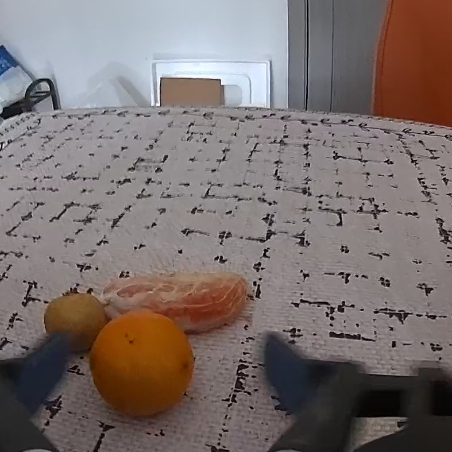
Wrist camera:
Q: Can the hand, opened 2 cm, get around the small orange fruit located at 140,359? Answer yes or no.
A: No.
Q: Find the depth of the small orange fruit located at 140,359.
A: 14.1 cm.
